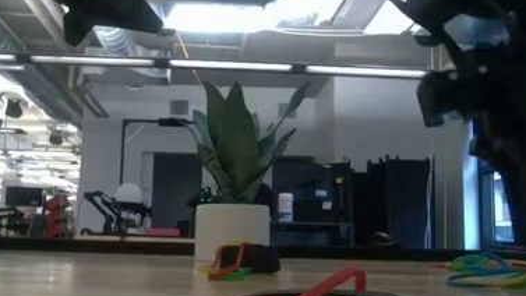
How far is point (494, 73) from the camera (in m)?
0.307
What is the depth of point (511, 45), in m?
0.315
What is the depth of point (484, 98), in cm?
31.6
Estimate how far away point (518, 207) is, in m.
0.335
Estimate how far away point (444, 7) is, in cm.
31.7
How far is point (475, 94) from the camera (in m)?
0.318
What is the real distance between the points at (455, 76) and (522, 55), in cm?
4.8
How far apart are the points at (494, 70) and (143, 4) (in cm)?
30.3
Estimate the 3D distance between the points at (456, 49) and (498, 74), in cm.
3.4
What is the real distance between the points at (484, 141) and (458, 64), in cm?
14.1
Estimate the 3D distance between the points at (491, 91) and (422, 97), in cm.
4.6
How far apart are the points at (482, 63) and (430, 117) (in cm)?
4.9
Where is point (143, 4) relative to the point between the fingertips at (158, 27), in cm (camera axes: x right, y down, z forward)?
-1.3, -1.7, -1.2
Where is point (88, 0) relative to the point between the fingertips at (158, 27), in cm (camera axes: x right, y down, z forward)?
-6.1, -1.4, -2.9
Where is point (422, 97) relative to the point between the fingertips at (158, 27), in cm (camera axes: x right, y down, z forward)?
21.2, 8.9, -10.4
